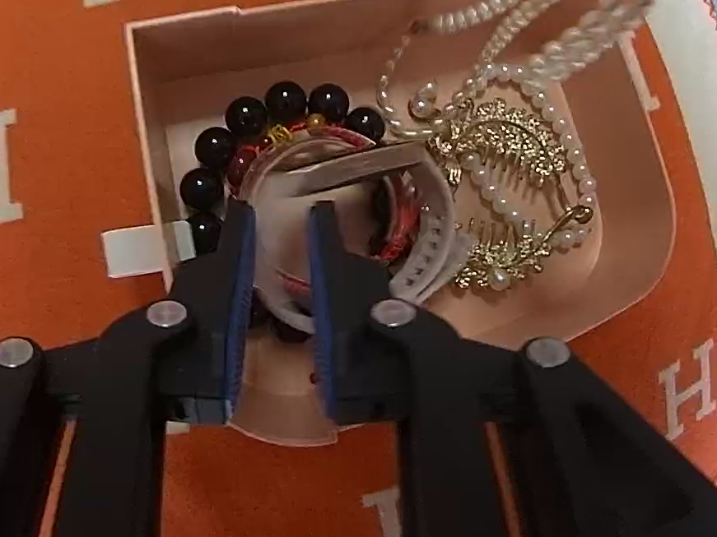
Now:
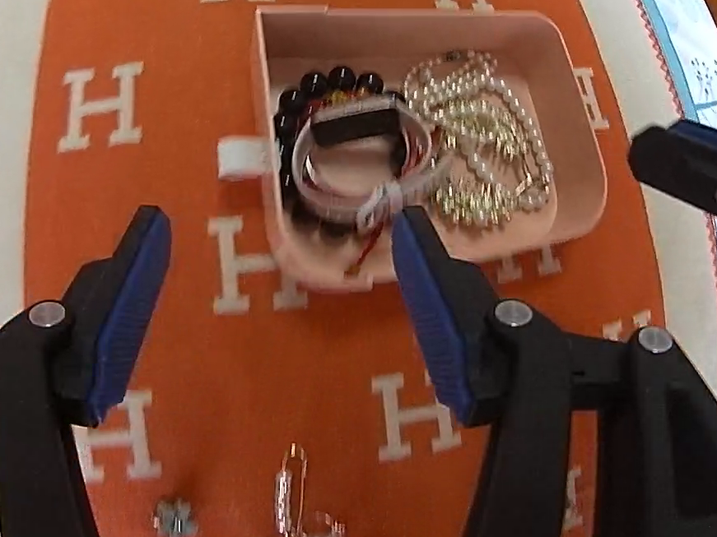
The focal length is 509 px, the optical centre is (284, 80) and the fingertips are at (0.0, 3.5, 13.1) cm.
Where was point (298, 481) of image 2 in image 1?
out of view
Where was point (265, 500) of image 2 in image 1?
out of view
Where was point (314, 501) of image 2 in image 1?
out of view
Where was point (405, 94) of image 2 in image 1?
[385, 112]
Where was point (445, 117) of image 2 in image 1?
[447, 136]
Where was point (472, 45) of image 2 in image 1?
[471, 15]
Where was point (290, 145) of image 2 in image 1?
[216, 217]
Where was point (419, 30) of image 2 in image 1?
[395, 5]
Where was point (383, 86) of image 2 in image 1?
[348, 105]
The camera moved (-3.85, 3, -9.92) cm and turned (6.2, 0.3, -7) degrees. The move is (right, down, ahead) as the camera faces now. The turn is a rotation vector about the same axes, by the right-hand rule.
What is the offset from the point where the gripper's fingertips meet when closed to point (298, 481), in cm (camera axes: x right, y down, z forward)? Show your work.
In image 1: out of view, so can't triangulate
Estimated depth ≈ 20.7 cm
Right of the camera ≈ 0.8 cm
Down from the camera ≈ 21.3 cm
Offset = (right, down, depth) − fingertips = (0.8, 21.3, 20.7) − (0.0, 3.5, 13.1) = (0.8, 17.8, 7.6) cm
Between the fingers? no
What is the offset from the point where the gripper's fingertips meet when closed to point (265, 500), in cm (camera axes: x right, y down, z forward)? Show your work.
In image 1: out of view, so can't triangulate
Estimated depth ≈ 20.0 cm
Right of the camera ≈ -1.0 cm
Down from the camera ≈ 22.2 cm
Offset = (right, down, depth) − fingertips = (-1.0, 22.2, 20.0) − (0.0, 3.5, 13.1) = (-1.0, 18.7, 6.9) cm
Between the fingers? no
